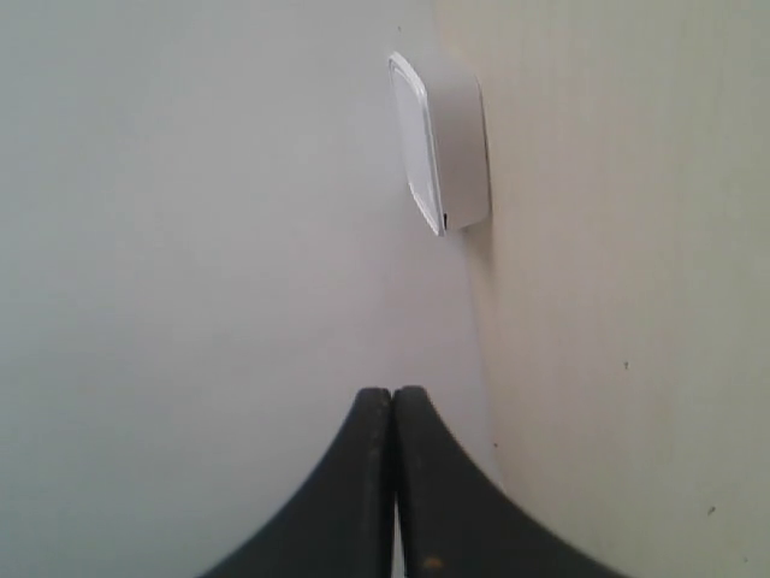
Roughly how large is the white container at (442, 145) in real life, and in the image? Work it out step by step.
Physical size ≈ 18.5 cm
Edge pixels: (430, 56), (460, 228)
Size in the image = √((460 - 430)² + (228 - 56)²) = 175 px
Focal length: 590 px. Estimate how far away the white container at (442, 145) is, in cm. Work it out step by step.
Distance = focal length · physical size / size in the image = 590 · 18.5 / 175 = 62.4 cm
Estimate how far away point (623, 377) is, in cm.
46.3
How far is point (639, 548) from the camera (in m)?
0.541
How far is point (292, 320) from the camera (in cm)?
81.9
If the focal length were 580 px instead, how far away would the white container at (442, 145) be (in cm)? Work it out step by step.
Distance = focal length · physical size / size in the image = 580 · 18.5 / 175 = 61.3 cm
